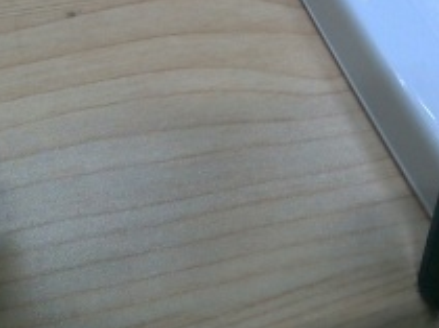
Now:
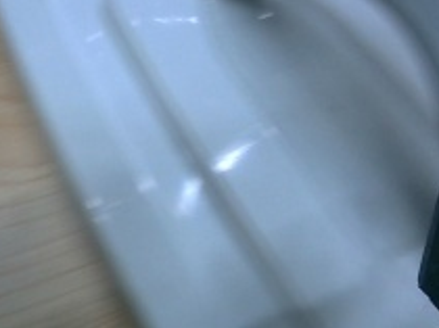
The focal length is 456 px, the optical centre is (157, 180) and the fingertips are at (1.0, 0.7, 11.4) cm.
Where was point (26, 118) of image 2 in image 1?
[307, 25]
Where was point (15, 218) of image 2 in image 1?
[305, 133]
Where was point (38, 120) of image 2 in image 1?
[321, 29]
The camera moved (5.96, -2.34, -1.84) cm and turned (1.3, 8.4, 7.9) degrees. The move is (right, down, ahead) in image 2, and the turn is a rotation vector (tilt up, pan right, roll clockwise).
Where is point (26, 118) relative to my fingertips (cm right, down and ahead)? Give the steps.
In image 1: (307, 25)
Lens distortion: small
With the camera's turn undone = (307, 25) rotated by (-1.3, -8.4, -7.9) degrees = (214, 27)
Disparity in x = 214 - 26 = 188 px
Pixels from centre = 214 - 157 = 57 px
Depth = (focal length × move right - pixels from centre × move ahead) / disparity = (456 × 5.96 - 57 × (-1.84)) / 188 = (2717.76 - (-104.88)) / 188 = 2822.64 / 188 = 15.0 cm
Right of the camera = (x - centre x) × depth / focal length = (26 - 157) × 15.0 / 456 = -4.3 cm
Down from the camera = (y - centre y) × depth / focal length = (118 - 180) × 15.0 / 456 = -2.0 cm
Offset = (right, down, depth) - fingertips = (-4.3, -2.0, 15.0) - (1.0, 0.7, 11.4) = (-5.3, -2.7, 3.6) cm
Is that point where the fingertips would close? no
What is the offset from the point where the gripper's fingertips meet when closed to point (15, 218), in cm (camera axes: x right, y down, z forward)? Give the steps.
In image 1: (305, 133)
Lens distortion: small
With the camera's turn undone = (305, 133) rotated by (-1.3, -8.4, -7.9) degrees = (227, 130)
Disparity in x = 227 - 15 = 212 px
Pixels from centre = 227 - 157 = 70 px
Depth = (focal length × move right - pixels from centre × move ahead) / disparity = (456 × 5.96 - 70 × (-1.84)) / 212 = (2717.76 - (-128.8)) / 212 = 2846.56 / 212 = 13.4 cm
Right of the camera = (x - centre x) × depth / focal length = (15 - 157) × 13.4 / 456 = -4.2 cm
Down from the camera = (y - centre y) × depth / focal length = (218 - 180) × 13.4 / 456 = 1.1 cm
Offset = (right, down, depth) - fingertips = (-4.2, 1.1, 13.4) - (1.0, 0.7, 11.4) = (-5.2, 0.4, 2.0) cm
Is that point where the fingertips would close? no
